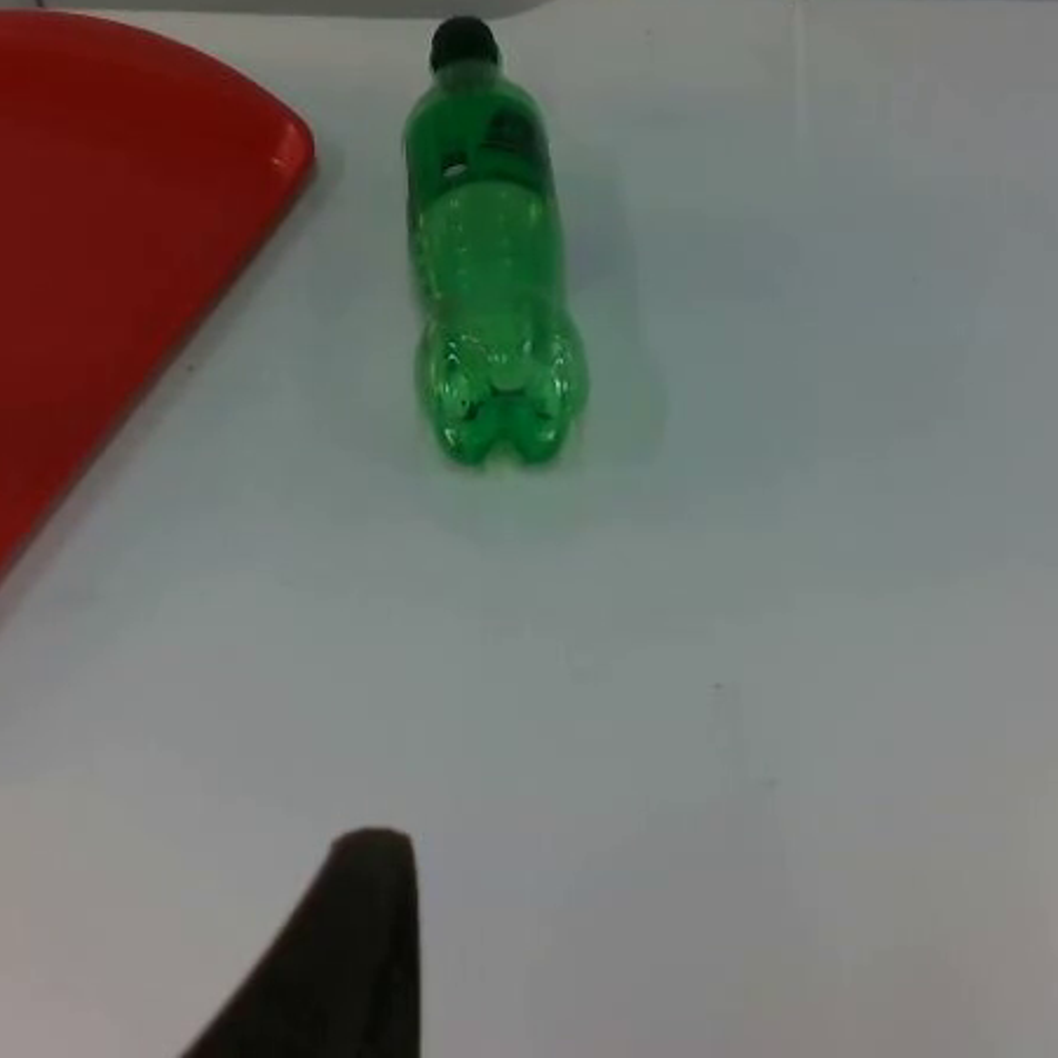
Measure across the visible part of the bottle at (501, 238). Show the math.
Real size ≈ 5.6 cm
Edge pixels: (411, 245), (561, 235)
Size in the image = √((561 − 411)² + (245 − 235)²) = 150 px
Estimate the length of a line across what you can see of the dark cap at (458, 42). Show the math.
Real size ≈ 2.6 cm
Edge pixels: (432, 46), (493, 38)
Size in the image = √((493 − 432)² + (46 − 38)²) = 62 px
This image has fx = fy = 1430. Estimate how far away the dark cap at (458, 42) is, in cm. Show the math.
Depth = focal length × real size / size in the image = 1430 × 2.6 / 62 = 60.0 cm
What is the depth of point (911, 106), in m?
0.65
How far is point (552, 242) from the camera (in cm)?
52.0
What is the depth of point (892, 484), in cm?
50.0
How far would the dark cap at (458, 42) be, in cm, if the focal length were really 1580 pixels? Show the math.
Depth = focal length × real size / size in the image = 1580 × 2.6 / 62 = 66.3 cm
